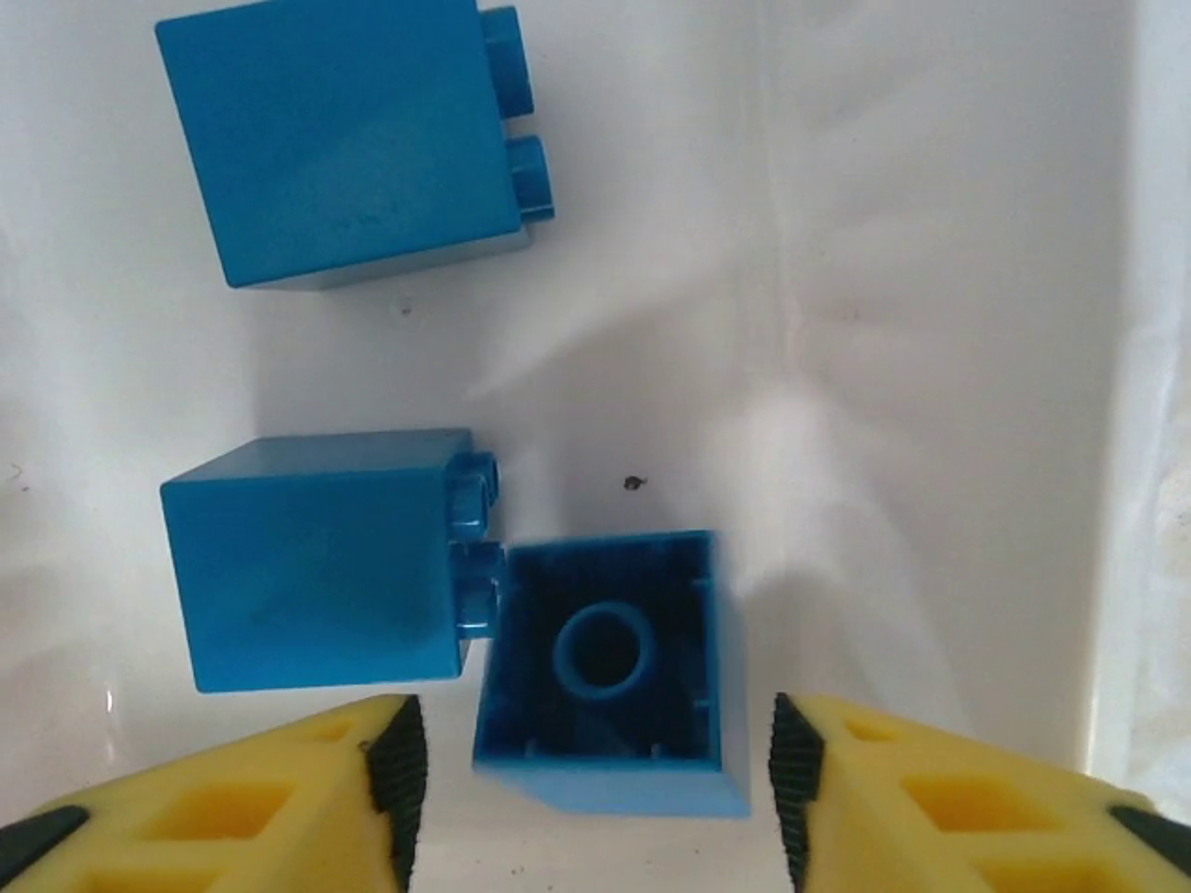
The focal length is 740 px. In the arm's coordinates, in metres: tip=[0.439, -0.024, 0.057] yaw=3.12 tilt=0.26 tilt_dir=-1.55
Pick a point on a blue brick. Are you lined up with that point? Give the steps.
Blue brick: pixel (615, 679)
Going straight down, the gripper lands at: (600, 689)
Gap right in the picture ≈ 0.002 m
Gap up in the picture ≈ -0.003 m
Picture right, in the arm's axes = (cos(yaw), sin(yaw)) = (cos(3.12), sin(3.12)) = (-1.000, 0.022)
Picture up, in the arm's axes = (-sin(yaw), cos(yaw)) = (-0.022, -1.000)
Move = gap right * picture right + gap up * picture up = 0.002 * (-1.000, 0.022) + (-0.003) * (-0.022, -1.000) = (-0.002, 0.003) m
New position = tip + move = (0.439, -0.024) + (-0.002, 0.003) = (0.437, -0.021) m
Length of the move = sqrt((-0.002)^2 + 0.003^2) = 0.004 m
Lined up (within 0.02 m)? 0.004 < 0.02, so yes
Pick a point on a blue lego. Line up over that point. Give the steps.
Blue lego: pixel (354, 153)
Going straight down, the gripper lands at: (600, 689)
Gap right in the picture ≈ -0.031 m
Gap up in the picture ≈ 0.072 m
Picture right, in the arm's axes = (cos(yaw), sin(yaw)) = (cos(3.12), sin(3.12)) = (-1.000, 0.022)
Picture up, in the arm's axes = (-sin(yaw), cos(yaw)) = (-0.022, -1.000)
Move = gap right * picture right + gap up * picture up = -0.031 * (-1.000, 0.022) + 0.072 * (-0.022, -1.000) = (0.029, -0.073) m
New position = tip + move = (0.439, -0.024) + (0.029, -0.073) = (0.468, -0.097) m
Length of the move = sqrt(0.029^2 + (-0.073)^2) = 0.079 m
Already lined up (within 0.02 m)? 0.079 >= 0.02, so no
